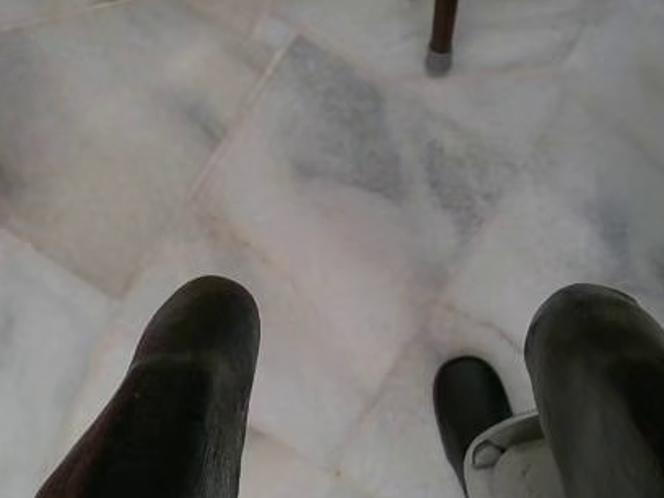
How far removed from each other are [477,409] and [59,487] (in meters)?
0.560

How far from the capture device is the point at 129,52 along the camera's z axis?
709mm

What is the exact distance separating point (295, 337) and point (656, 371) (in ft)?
1.942

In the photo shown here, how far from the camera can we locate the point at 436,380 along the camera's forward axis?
2.052ft

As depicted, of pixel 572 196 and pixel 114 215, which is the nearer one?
pixel 572 196

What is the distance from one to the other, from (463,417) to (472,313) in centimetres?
10.5

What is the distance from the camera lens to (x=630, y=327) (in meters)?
0.083

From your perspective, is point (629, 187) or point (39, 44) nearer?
point (629, 187)

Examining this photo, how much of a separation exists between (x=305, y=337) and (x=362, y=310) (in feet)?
0.207

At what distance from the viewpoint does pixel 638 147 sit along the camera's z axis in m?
0.634

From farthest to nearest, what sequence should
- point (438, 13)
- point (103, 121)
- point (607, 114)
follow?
1. point (103, 121)
2. point (607, 114)
3. point (438, 13)

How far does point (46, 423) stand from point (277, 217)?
1.061 ft

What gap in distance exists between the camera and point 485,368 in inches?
24.18

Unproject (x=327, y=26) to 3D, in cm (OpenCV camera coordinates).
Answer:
(-0.4, -22.2, 68.1)

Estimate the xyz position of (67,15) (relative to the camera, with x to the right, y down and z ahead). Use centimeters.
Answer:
(-28.0, -24.6, 72.3)

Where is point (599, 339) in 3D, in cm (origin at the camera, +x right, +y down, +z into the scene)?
(3.4, 1.2, 8.3)

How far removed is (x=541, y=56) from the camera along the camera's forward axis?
65.2 cm

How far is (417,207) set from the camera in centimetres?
65.3

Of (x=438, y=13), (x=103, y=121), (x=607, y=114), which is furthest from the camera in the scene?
(x=103, y=121)

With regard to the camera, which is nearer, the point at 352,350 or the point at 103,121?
the point at 352,350

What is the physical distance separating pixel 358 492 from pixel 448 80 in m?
0.414

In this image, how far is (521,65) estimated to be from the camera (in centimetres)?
65.4

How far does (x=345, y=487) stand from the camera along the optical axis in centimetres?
63.2
